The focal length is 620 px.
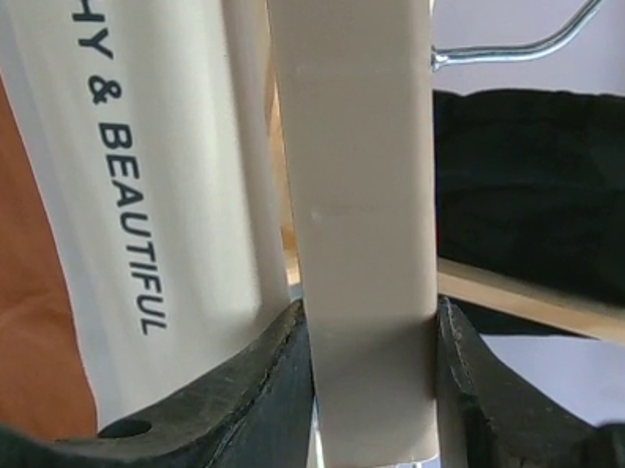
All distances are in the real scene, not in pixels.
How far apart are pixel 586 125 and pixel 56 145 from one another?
27.8 centimetres

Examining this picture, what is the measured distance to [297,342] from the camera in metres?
0.11

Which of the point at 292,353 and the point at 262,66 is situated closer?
the point at 292,353

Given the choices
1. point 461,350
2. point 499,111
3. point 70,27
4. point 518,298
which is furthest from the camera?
point 518,298

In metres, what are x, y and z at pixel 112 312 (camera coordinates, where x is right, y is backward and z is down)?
(-0.047, -0.156, 0.019)

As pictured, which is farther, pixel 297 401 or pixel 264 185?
pixel 264 185

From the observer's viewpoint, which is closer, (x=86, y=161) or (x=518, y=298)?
(x=86, y=161)

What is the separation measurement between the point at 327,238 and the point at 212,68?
41 millimetres

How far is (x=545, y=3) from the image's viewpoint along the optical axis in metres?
0.59

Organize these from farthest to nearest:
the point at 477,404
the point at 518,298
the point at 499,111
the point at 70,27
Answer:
the point at 518,298 > the point at 499,111 > the point at 70,27 > the point at 477,404

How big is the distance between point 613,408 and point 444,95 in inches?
14.92

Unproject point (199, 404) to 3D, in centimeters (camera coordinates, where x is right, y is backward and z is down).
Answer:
(-1.5, -8.6, 2.3)

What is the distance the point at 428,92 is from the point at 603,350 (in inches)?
21.35

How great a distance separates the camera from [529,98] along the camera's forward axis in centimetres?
34.5

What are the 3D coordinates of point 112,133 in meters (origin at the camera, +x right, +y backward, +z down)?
(-0.041, -0.135, -0.021)

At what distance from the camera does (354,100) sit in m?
0.11

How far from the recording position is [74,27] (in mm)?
128

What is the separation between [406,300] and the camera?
129 millimetres

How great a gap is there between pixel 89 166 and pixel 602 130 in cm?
27.3

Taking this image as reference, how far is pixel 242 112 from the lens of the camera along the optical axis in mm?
131

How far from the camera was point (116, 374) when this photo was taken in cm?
16.5

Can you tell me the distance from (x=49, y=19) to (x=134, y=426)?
8.9 centimetres

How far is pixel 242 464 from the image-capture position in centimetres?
6.9
